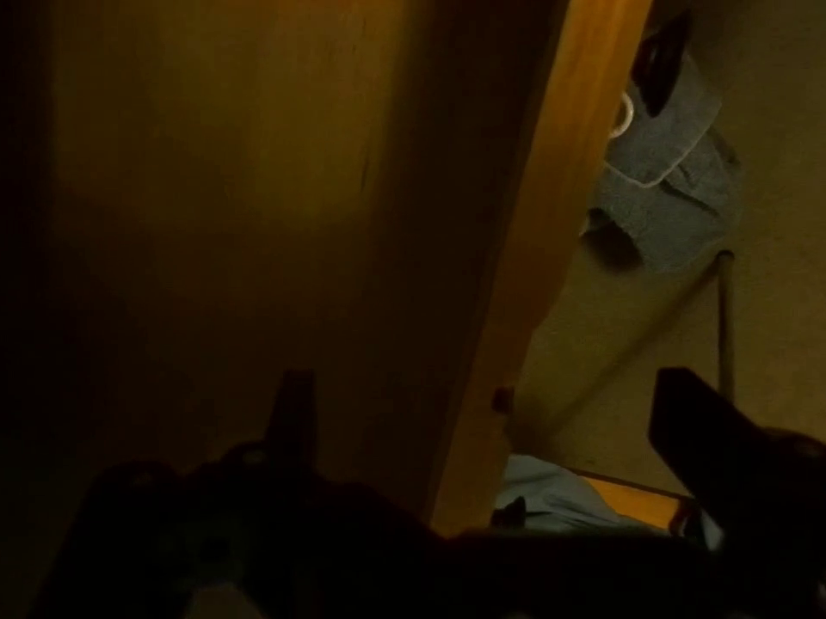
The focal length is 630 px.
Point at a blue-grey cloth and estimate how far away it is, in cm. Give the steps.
Position in the image: (665, 187)
Opposite edges: (648, 268), (703, 81)
Size in the image = sqrt((703 - 648)^2 + (268 - 81)^2) = 195 px
Real size ≈ 19.0 cm
Depth = focal length * real size / size in the image = 630 * 19.0 / 195 = 61.4 cm
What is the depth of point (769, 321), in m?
0.755
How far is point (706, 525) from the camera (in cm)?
43.9
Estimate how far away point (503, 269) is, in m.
0.130
